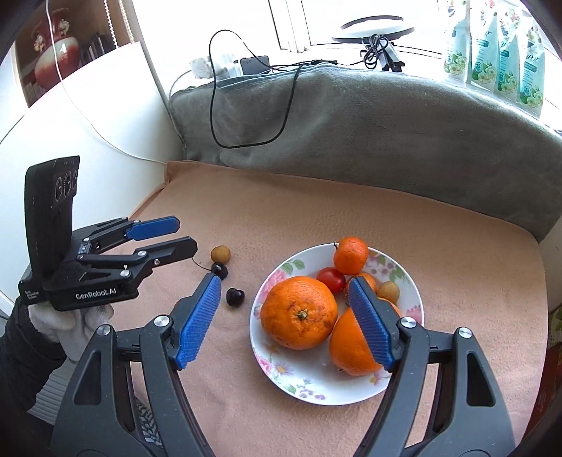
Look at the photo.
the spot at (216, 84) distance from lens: 31 centimeters.
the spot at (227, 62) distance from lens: 32 centimeters.
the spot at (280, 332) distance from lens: 17 centimeters.
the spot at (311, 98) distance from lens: 26 centimeters.
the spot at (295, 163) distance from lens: 34 centimeters.
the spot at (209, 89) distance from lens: 35 centimeters.
